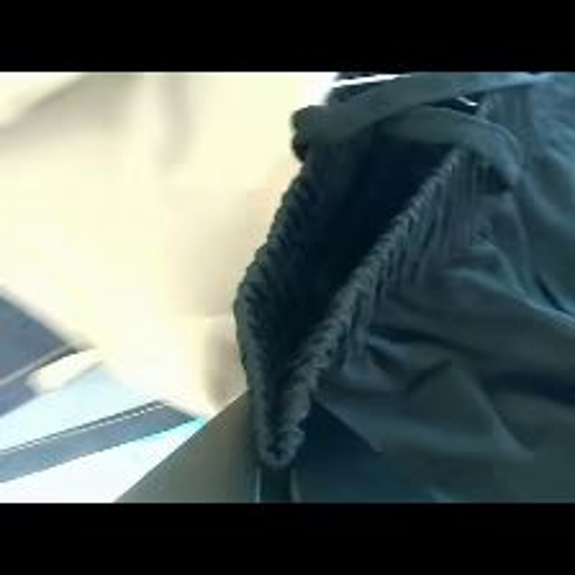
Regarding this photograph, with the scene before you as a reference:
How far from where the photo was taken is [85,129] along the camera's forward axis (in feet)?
0.806

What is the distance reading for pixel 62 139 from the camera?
245mm

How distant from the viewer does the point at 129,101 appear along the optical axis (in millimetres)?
244

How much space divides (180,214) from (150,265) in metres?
0.024

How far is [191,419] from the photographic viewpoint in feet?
1.032

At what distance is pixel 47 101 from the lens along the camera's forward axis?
0.773ft

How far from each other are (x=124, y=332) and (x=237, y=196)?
0.077 metres

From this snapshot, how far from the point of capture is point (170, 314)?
0.835 ft

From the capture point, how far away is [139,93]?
244 mm

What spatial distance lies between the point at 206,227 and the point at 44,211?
0.222 feet

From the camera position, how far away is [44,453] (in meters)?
0.311

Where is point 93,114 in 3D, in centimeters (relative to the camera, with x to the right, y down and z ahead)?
(-6.9, -7.3, 24.4)

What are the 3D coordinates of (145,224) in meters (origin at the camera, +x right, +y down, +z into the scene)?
(-0.050, -0.030, 0.250)

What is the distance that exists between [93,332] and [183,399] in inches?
2.05

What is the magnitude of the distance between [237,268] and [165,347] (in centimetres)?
4.5

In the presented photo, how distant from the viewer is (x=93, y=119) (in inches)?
9.64

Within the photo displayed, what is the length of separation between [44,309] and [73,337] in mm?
35

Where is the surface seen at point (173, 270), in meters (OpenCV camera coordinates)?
(-0.039, -0.011, 0.251)
